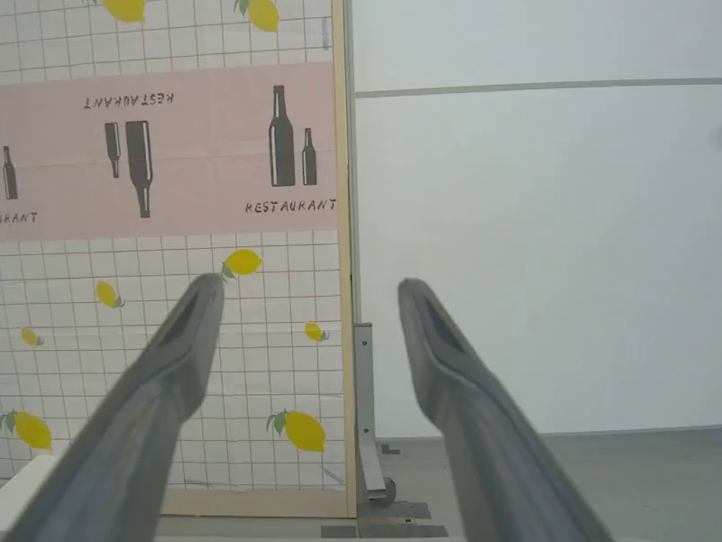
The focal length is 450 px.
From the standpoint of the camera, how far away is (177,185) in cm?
81.4

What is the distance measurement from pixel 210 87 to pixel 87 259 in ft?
1.387

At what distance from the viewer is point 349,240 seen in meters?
0.858

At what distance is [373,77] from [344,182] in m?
0.303

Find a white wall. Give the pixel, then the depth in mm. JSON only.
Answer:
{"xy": [600, 242], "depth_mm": 1088}

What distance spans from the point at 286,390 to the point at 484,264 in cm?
53.4

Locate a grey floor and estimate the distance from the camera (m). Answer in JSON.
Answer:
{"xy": [708, 485], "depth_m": 1.103}

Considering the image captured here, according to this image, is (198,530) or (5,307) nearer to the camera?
(5,307)

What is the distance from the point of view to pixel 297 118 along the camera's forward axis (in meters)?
0.811

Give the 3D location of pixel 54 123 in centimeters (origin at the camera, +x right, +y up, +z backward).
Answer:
(-59.4, 28.8, -77.0)

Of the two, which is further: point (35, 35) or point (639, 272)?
point (639, 272)

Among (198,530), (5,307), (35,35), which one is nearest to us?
(35,35)

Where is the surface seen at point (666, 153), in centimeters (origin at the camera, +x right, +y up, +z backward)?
(67.3, 26.2, -106.1)

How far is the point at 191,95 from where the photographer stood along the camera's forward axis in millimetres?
787

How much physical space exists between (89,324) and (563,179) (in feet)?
3.528

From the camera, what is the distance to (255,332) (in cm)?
87.6

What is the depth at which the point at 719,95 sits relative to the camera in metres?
1.045

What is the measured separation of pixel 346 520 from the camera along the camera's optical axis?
3.147 feet

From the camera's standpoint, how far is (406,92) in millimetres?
991
